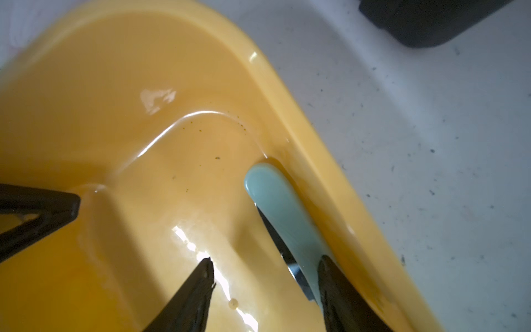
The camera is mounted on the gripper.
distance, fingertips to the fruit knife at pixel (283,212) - 3 centimetres
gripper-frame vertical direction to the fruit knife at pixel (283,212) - up
